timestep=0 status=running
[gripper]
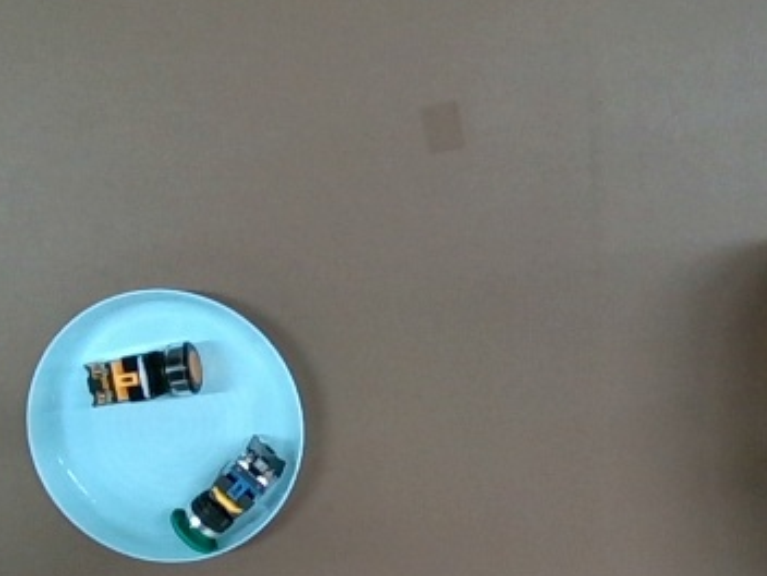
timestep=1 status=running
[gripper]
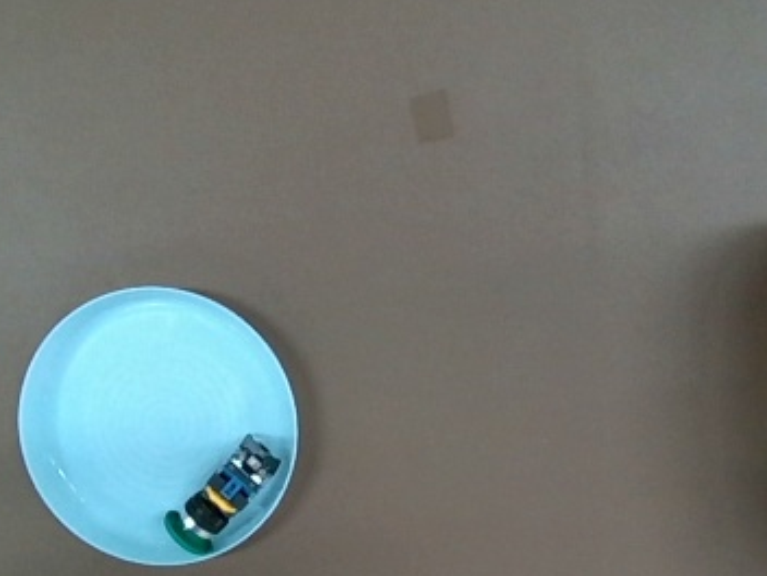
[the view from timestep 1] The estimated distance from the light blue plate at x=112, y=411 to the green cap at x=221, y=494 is 10 centimetres.
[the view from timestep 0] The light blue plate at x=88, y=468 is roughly 19 centimetres across.
